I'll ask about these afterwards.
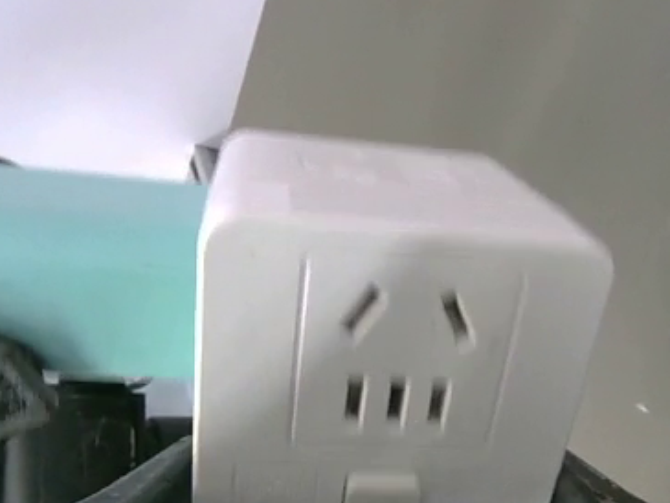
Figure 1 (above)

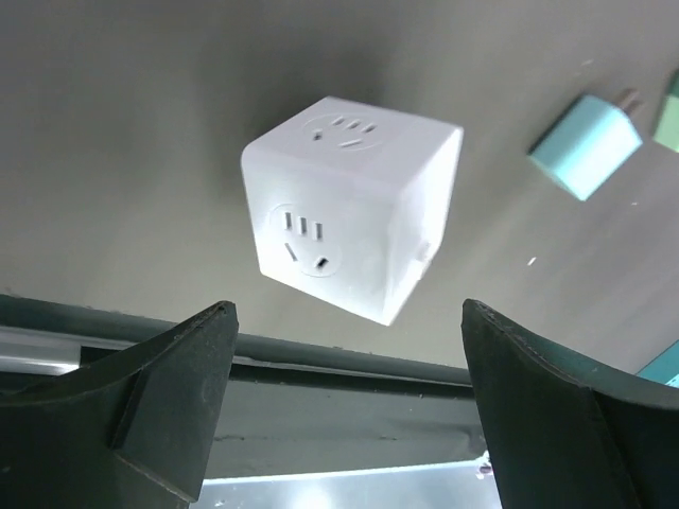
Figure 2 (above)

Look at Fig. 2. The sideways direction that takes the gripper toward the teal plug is right.
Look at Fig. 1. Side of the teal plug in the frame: left.
